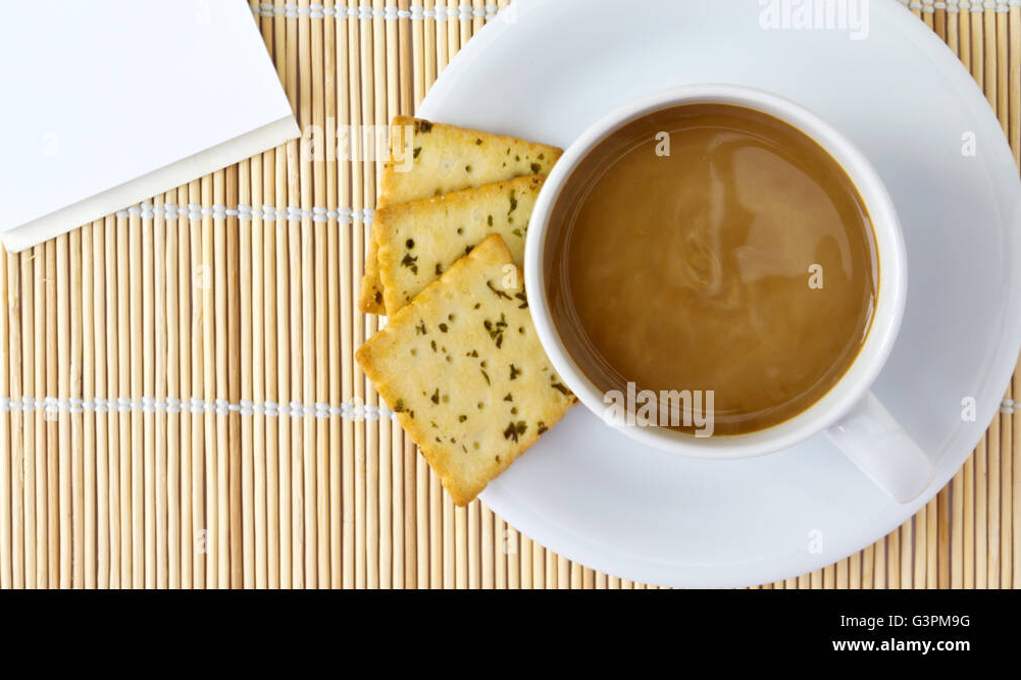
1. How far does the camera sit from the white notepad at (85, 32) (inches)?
14.1 inches
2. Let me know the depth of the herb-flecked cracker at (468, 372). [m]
0.340 meters
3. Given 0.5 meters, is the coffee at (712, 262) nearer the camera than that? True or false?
true
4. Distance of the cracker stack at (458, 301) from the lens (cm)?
33.7 centimeters
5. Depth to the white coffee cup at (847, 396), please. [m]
0.297 meters
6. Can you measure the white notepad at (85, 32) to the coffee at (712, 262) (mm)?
160 millimeters
